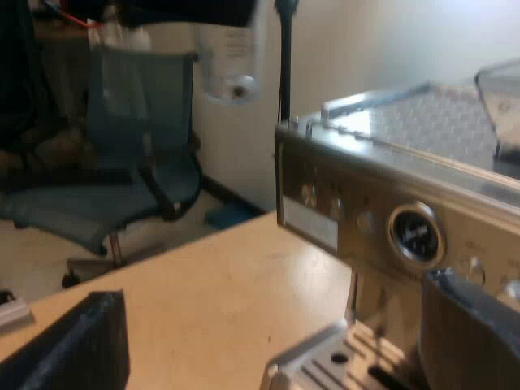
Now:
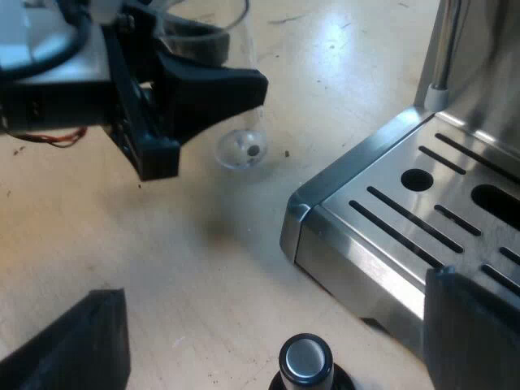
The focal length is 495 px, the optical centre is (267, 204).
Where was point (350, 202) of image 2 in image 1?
[301, 366]
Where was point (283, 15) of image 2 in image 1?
[277, 251]
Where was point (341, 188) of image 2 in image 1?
[297, 358]
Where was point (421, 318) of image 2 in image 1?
out of view
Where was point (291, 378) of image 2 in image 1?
out of view
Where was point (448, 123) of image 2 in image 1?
[361, 329]
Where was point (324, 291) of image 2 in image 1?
out of view
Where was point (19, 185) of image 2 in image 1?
hidden
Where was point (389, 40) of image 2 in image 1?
[341, 276]
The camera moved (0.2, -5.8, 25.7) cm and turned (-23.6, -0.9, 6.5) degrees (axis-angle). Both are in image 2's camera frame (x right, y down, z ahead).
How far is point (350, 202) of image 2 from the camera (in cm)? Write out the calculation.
Same point in image 1: (301, 366)
Lens distortion: small
With the camera's turn undone = (301, 366) rotated by (23.6, 0.9, -6.5) degrees = (313, 152)
Disparity in y = 152 - 202 = -50 px
Pixels from centre = 152 - 204 = -52 px
Depth = (focal length * move down - pixels from centre * move ahead) / disparity = (495 * (-5.8) - (-52) * 25.7) / (-50) = (-2871 - (-1336.4)) / (-50) = -1534.6 / (-50) = 30.7 cm
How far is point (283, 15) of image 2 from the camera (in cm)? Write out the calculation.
Same point in image 1: (277, 251)
Lens distortion: small
With the camera's turn undone = (277, 251) rotated by (23.6, 0.9, -6.5) degrees = (279, 40)
Disparity in y = 40 - 15 = 25 px
Pixels from centre = 40 - 204 = -164 px
Depth = (focal length * move down - pixels from centre * move ahead) / disparity = (495 * (-5.8) - (-164) * 25.7) / 25 = (-2871 - (-4214.8)) / 25 = 1343.8 / 25 = 53.8 cm
